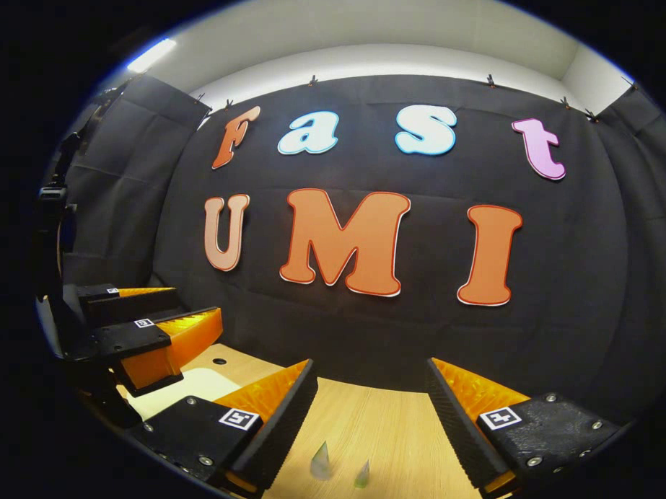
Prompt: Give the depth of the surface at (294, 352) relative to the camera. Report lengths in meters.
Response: 0.682

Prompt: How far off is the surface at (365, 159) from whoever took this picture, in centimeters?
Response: 62.8

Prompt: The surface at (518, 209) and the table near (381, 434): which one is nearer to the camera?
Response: table near (381, 434)

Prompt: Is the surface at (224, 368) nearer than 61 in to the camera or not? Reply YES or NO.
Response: YES

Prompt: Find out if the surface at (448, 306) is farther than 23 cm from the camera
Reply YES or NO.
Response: YES

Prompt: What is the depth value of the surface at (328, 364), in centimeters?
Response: 64.0

